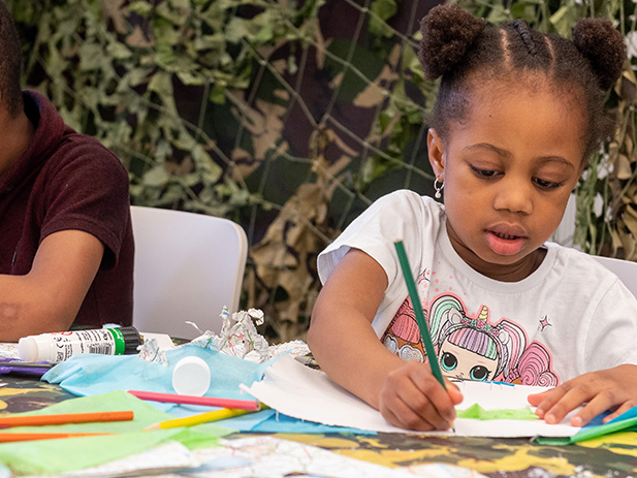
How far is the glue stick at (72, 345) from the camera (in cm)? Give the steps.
Edge pixels: (18, 351), (143, 340)
Physical size: about 12.3 cm
Apparent size = sqrt((143 - 18)^2 + (351 - 340)^2) = 125 px
Focal length: about 970 px
Depth = focal length * physical size / apparent size = 970 * 12.3 / 125 = 95.4 cm
